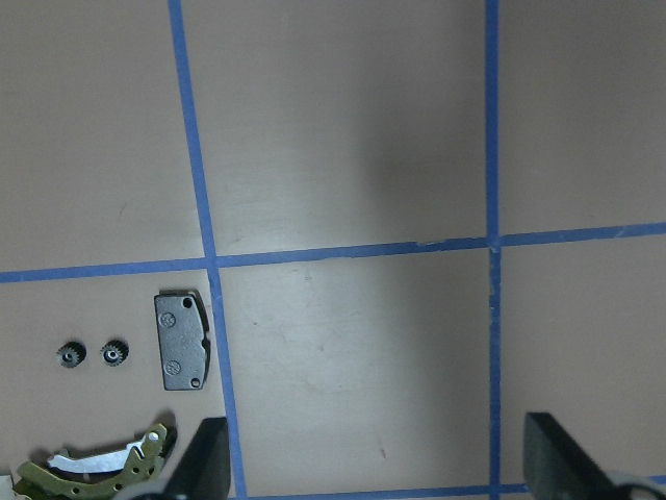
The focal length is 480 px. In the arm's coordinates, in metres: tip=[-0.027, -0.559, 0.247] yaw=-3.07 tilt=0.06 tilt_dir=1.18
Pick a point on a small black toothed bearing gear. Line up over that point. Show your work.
Small black toothed bearing gear: pixel (114, 353)
Where the gripper would land: (360, 267)
Gap right in the picture ≈ -0.221 m
Gap up in the picture ≈ -0.075 m
Picture right, in the arm's axes = (cos(yaw), sin(yaw)) = (cos(-3.07), sin(-3.07)) = (-0.997, -0.072)
Picture up, in the arm's axes = (-sin(yaw), cos(yaw)) = (0.072, -0.997)
Move = gap right · picture right + gap up · picture up = -0.221 · (-0.997, -0.072) + (-0.075) · (0.072, -0.997) = (0.215, 0.091) m
New position = tip + move = (-0.027, -0.559) + (0.215, 0.091) = (0.188, -0.468) m
Length of the move = √(0.215² + 0.091²) = 0.233 m
Lined up before moving (within 0.02 m)? 0.233 ≥ 0.02, so no
